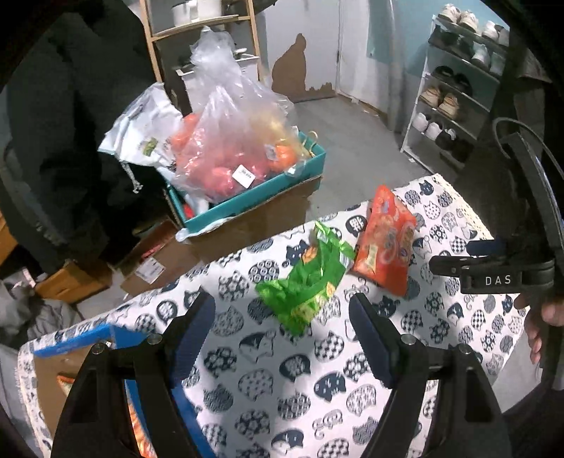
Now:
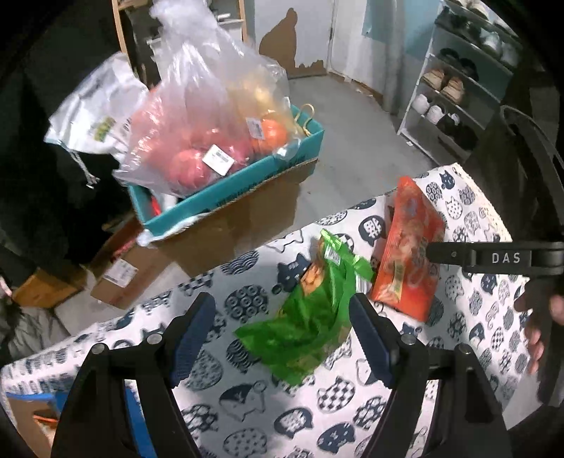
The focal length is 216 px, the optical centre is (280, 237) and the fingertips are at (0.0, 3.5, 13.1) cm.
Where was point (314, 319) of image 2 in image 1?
[309, 277]
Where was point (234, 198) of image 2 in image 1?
[255, 205]
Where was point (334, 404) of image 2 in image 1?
[327, 354]
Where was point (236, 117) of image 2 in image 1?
[256, 144]
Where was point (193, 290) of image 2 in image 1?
[226, 263]
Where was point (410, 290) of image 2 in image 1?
[382, 265]
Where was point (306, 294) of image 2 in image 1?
[304, 263]
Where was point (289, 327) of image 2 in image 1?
[292, 283]
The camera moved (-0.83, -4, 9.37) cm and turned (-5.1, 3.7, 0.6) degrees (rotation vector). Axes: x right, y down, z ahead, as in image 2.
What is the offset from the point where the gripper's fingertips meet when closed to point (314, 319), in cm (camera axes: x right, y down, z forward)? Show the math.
Match in image 1: (309, 277)
Lens distortion: small
With the camera's turn undone = (309, 277) rotated by (5.1, -3.7, -0.6) degrees = (295, 257)
Parallax in y = 257 - 319 = -62 px
Pixels from centre = 257 - 237 = 20 px
Depth = (focal length * move down - pixels from centre * move ahead) / parallax = (216 * (-4) - 20 * 9.37) / (-62) = (-864 - 187.4) / (-62) = -1051.4 / (-62) = 17.0 cm
Right of the camera: about 2.8 cm
Down from the camera: about 6.8 cm
Offset = (right, down, depth) - fingertips = (2.8, 6.8, 17.0) - (0.0, 3.5, 13.1) = (2.8, 3.3, 3.9) cm
Between the fingers? no
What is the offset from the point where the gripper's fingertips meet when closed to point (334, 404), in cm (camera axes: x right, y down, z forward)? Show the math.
Match in image 1: (327, 354)
Lens distortion: too large to triangulate
Estimated depth: about 16.2 cm
Right of the camera: about 5.4 cm
Down from the camera: about 16.6 cm
Offset = (right, down, depth) - fingertips = (5.4, 16.6, 16.2) - (0.0, 3.5, 13.1) = (5.4, 13.1, 3.1) cm
Between the fingers? no
